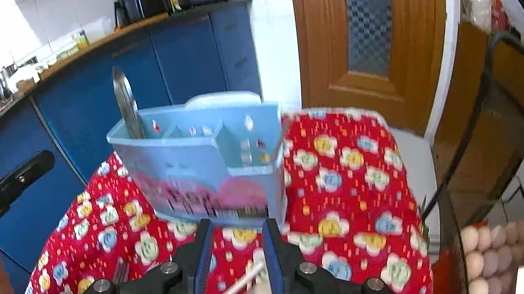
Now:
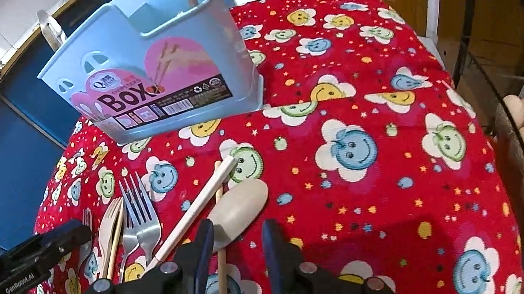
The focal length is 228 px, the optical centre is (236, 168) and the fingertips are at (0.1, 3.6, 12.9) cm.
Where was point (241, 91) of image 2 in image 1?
[275, 217]
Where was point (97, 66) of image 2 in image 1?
[179, 171]
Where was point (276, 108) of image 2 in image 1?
[295, 234]
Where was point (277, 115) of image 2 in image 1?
[296, 242]
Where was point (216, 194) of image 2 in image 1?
[247, 285]
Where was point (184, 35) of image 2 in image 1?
[256, 181]
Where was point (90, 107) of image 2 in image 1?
[151, 186]
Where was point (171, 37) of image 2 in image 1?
[247, 179]
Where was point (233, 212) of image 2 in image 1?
out of view
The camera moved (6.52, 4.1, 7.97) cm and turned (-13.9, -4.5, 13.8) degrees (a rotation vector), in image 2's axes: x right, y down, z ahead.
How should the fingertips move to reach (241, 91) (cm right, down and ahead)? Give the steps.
Match in image 1: (275, 217)
Lens distortion: too large to triangulate
Depth ≈ 17.4 cm
Right of the camera ≈ 0.4 cm
Down from the camera ≈ -6.1 cm
Offset = (right, down, depth) - fingertips = (0.4, -6.1, 17.4) - (0.1, 3.6, 12.9) = (0.3, -9.7, 4.5) cm
Between the fingers? no
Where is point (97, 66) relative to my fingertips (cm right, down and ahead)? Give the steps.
Match in image 1: (179, 171)
Lens distortion: too large to triangulate
Depth ≈ 14.1 cm
Right of the camera ≈ -10.9 cm
Down from the camera ≈ -8.0 cm
Offset = (right, down, depth) - fingertips = (-10.9, -8.0, 14.1) - (0.1, 3.6, 12.9) = (-11.0, -11.6, 1.2) cm
Between the fingers? no
